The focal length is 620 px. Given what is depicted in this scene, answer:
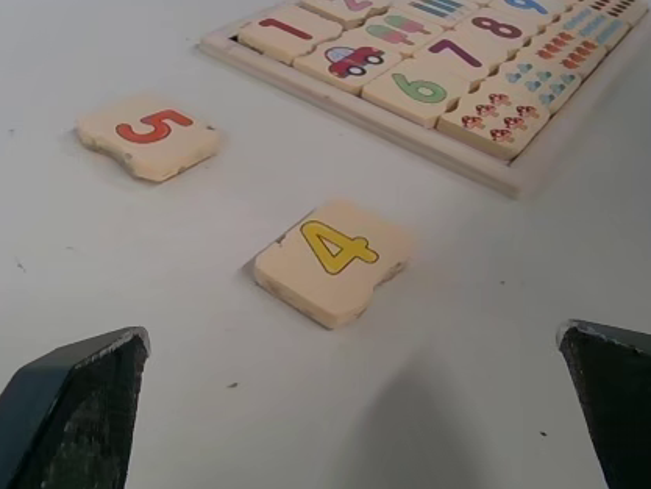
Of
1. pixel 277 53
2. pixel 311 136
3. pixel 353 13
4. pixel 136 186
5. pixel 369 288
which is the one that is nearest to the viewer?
pixel 369 288

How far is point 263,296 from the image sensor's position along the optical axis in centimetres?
14.7

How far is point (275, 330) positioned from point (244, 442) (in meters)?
0.030

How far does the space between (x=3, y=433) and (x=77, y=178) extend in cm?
11.9

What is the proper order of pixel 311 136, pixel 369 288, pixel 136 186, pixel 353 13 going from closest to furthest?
pixel 369 288 < pixel 136 186 < pixel 311 136 < pixel 353 13

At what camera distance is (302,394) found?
0.420 feet

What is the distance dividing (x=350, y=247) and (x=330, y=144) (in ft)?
0.170

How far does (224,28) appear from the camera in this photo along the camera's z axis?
0.806ft

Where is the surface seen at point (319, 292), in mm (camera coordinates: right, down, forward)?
(-2, 11, 145)

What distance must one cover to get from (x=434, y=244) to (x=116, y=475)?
0.361 ft

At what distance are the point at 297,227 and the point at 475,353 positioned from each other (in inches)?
2.14

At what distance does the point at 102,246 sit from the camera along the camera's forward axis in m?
0.151

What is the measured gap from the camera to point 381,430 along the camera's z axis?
12.4cm

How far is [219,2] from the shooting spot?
0.872 feet

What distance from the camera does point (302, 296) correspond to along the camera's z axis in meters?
0.144

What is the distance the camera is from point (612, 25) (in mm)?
292

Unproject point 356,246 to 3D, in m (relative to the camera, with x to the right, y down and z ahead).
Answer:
(0.008, 0.001, 0.159)

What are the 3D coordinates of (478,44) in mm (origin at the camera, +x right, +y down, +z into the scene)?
(62, -81, 257)

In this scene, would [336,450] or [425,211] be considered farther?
[425,211]

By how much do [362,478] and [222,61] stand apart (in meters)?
0.164

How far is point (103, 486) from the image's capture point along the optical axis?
0.253 feet

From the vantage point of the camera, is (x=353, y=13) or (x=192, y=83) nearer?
(x=192, y=83)

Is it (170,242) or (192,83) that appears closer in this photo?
(170,242)
